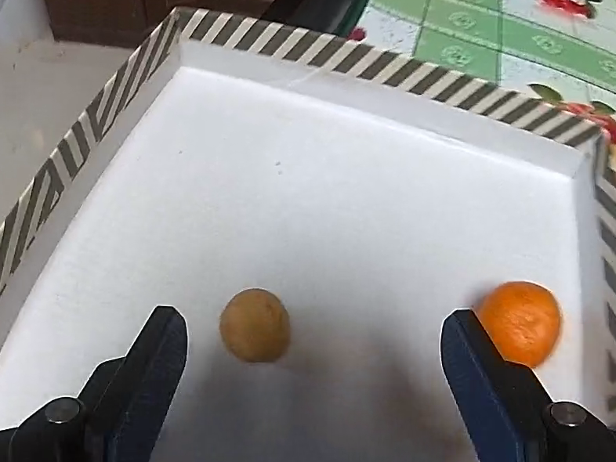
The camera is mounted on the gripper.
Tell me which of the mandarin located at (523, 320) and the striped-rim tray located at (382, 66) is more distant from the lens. the striped-rim tray
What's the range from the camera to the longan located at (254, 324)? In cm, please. about 14.9 centimeters
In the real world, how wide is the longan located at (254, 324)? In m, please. about 0.023 meters
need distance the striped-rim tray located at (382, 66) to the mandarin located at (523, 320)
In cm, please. about 13.2 centimeters
